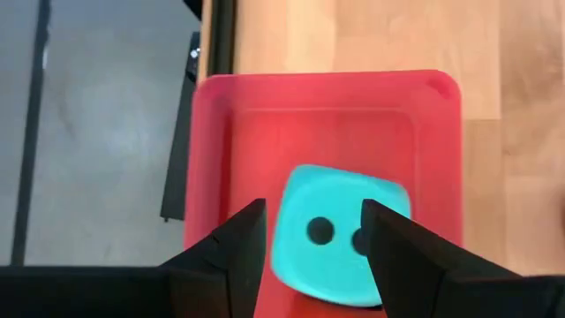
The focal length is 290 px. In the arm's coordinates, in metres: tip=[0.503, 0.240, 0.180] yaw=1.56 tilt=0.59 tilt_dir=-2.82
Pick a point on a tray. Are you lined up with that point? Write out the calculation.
Tray: at (369, 124)
Going straight down, the gripper lands at: (329, 216)
Error right in the image ≈ 0.035 m
Error up in the image ≈ 0.080 m
Image right, in the arm's axes = (cos(yaw), sin(yaw)) = (cos(1.56), sin(1.56)) = (0.011, 1.000)
Image up, in the arm's axes = (-sin(yaw), cos(yaw)) = (-1.000, 0.011)
Move = error right × image right + error up × image up = 0.035 × (0.011, 1.000) + 0.080 × (-1.000, 0.011) = (-0.080, 0.036) m
Goal = tip + move = (0.503, 0.240) + (-0.080, 0.036) = (0.423, 0.276) m
Distance to move = √((-0.080)² + 0.036²) = 0.088 m
Lined up (within 0.02 m)? 0.088 ≥ 0.02, so no
